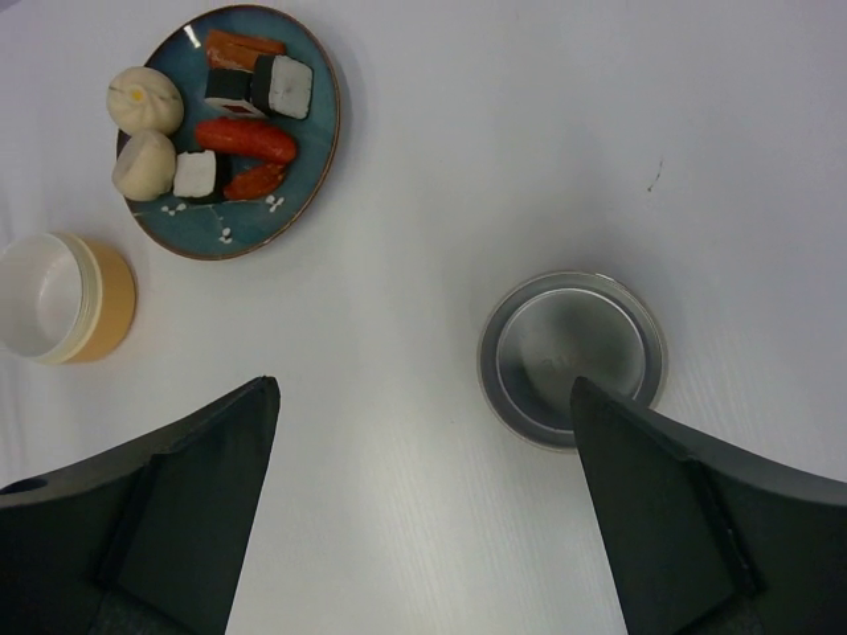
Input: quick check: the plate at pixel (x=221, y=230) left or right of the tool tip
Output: left
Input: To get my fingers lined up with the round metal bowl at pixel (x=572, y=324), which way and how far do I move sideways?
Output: 10 centimeters to the right
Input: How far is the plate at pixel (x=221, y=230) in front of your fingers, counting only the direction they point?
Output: 25 centimeters
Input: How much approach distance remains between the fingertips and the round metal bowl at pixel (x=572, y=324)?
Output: 15 centimeters
